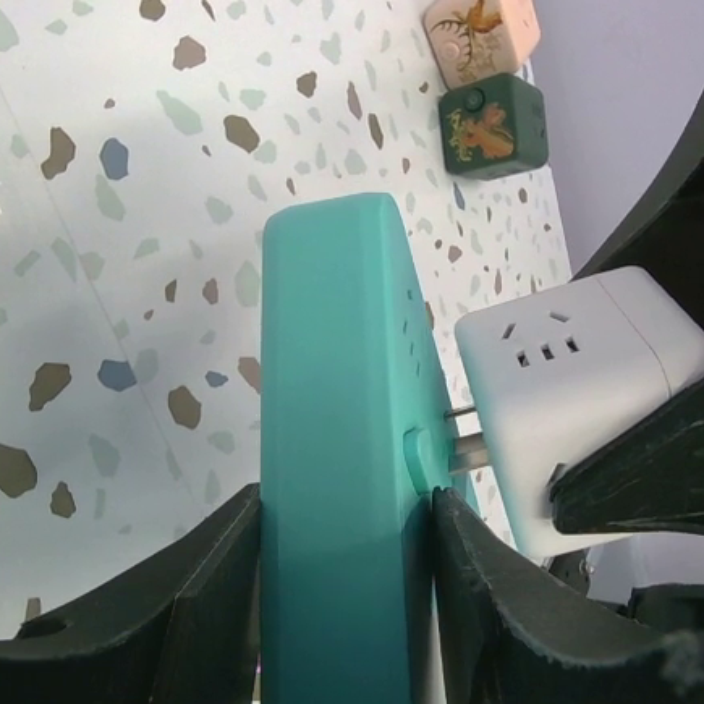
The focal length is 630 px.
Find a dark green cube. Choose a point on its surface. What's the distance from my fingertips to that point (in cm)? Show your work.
Where the fingertips would meet: pixel (349, 498), depth ≈ 14.8 cm
Dark green cube: pixel (494, 117), depth ≈ 41.5 cm
Forward = object depth - fingertip depth = 41.5 - 14.8 = 26.7 cm
Right of the fingertips ≈ 8.1 cm
Down from the fingertips ≈ -20.7 cm
Total distance = √(forward² + right² + down²) = √(26.7² + 8.1² + (-20.7)²) = 34.7 cm
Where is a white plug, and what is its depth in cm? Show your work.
Location: (570, 363)
Opposite edges: (486, 444), (703, 376)
Span in the image = √((703 - 486)² + (444 - 376)²) = 227 px
Physical span ≈ 5.1 cm
Depth = focal length · physical span / span in the image = 630 · 5.1 / 227 = 14.2 cm
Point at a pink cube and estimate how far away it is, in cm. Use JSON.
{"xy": [483, 39], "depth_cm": 41.4}
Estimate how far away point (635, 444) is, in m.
0.14
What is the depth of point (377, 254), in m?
0.14
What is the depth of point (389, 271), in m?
0.14
